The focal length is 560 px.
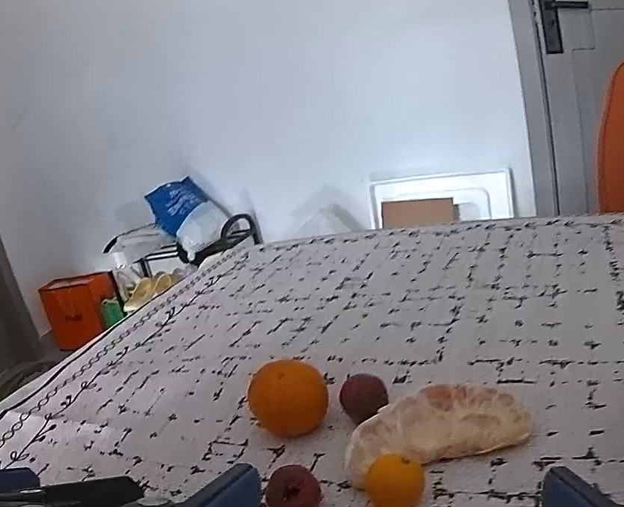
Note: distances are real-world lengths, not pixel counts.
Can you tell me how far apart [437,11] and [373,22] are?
20.8 cm

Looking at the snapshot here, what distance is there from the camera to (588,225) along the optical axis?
1.580ft

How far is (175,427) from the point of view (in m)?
0.319

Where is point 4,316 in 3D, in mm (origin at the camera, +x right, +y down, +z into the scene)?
(-1563, 254, 2521)

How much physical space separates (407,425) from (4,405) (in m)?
0.355

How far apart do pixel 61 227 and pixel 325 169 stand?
1380mm

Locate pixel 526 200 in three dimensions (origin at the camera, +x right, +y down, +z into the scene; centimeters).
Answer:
(66.7, -18.0, 167.6)

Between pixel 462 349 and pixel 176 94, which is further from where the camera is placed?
pixel 176 94

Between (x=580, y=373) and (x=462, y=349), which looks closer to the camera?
(x=580, y=373)

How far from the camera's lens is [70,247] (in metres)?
2.525

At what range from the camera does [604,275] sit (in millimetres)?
365

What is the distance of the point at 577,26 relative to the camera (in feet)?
4.678

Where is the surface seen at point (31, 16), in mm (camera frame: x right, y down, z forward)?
(-1296, -1109, 2165)

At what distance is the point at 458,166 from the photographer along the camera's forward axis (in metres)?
1.734

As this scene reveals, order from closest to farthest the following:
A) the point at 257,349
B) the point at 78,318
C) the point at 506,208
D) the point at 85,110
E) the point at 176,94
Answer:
the point at 257,349
the point at 506,208
the point at 176,94
the point at 85,110
the point at 78,318

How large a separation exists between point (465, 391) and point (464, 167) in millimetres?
1568

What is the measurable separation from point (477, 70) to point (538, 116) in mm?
233

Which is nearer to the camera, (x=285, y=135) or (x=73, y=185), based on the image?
(x=285, y=135)

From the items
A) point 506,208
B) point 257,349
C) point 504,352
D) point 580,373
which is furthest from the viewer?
point 506,208

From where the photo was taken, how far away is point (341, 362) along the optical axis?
13.18 inches

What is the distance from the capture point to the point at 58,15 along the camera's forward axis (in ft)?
6.933

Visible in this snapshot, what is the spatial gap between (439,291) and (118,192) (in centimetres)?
214.1

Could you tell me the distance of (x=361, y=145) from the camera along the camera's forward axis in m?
1.844
